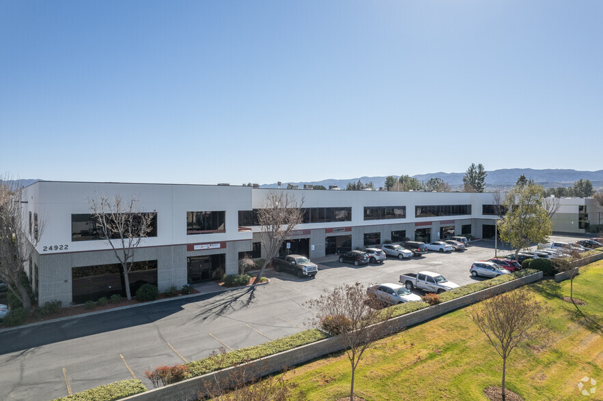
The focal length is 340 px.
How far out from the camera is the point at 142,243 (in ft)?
80.2

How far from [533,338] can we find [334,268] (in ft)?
70.3

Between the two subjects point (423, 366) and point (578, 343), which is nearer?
point (423, 366)

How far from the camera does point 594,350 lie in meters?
16.7

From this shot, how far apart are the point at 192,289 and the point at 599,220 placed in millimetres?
75424

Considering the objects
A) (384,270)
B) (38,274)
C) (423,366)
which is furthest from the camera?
(384,270)

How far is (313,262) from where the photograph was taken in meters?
37.7

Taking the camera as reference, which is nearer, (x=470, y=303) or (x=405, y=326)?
(x=405, y=326)

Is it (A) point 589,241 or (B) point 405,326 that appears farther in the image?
(A) point 589,241

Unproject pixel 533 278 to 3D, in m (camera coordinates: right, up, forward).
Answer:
(19.53, -6.58, 28.20)

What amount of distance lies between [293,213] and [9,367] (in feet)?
67.9

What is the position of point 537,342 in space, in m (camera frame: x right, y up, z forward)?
(11.92, -7.21, 16.97)

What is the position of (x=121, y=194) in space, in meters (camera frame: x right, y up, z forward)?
(-12.69, 0.41, 23.69)

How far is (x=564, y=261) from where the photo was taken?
25438 millimetres

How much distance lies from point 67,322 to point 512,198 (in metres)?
39.6

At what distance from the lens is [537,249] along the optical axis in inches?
1585

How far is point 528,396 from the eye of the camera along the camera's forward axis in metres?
12.8

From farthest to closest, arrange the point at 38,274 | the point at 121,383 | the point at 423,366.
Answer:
the point at 38,274
the point at 423,366
the point at 121,383

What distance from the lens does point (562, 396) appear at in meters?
12.9

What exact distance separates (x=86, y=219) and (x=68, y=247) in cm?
205

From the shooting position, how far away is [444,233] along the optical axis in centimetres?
5400

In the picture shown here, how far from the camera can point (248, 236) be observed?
29.5 metres

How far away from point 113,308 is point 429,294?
20186 millimetres
